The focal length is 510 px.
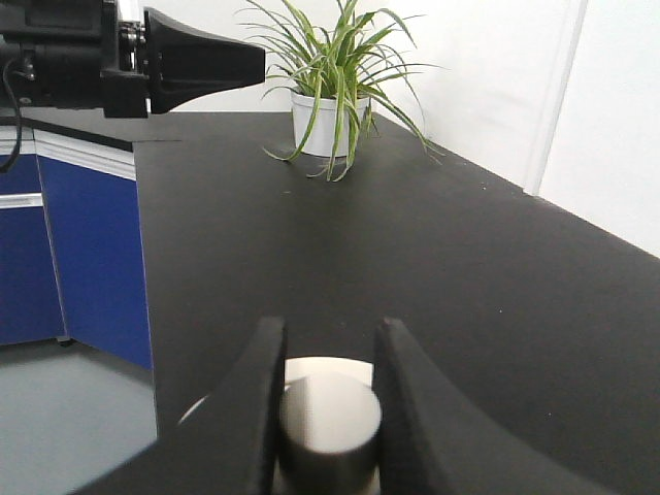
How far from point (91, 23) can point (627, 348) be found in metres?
0.608

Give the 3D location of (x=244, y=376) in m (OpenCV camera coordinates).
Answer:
(-0.015, 0.027, 0.091)

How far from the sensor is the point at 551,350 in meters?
0.563

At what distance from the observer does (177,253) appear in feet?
2.245

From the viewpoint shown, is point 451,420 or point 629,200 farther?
point 629,200

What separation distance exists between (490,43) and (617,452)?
2.901ft

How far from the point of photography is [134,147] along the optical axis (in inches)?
43.26

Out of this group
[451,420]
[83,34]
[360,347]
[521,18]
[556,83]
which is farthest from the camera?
[521,18]

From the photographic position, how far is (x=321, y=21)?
1.414m

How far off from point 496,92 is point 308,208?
526mm

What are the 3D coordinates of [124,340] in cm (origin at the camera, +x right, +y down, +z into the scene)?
(-58.3, 31.9, 145.9)

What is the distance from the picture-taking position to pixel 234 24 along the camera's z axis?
135.1 cm

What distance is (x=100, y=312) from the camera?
146.2 cm

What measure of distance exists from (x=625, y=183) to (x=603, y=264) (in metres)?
0.170

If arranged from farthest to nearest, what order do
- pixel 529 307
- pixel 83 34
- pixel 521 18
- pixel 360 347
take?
pixel 521 18 → pixel 529 307 → pixel 360 347 → pixel 83 34

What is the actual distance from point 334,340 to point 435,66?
947mm

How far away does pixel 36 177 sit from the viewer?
4.393ft

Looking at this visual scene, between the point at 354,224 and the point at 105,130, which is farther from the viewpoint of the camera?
the point at 105,130

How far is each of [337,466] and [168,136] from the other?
1197 millimetres

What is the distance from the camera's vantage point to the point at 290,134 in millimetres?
1278

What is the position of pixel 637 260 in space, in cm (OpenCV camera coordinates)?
(47.8, 4.8, 79.2)

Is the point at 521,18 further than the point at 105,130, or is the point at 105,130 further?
the point at 105,130

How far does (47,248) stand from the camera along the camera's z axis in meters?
1.425
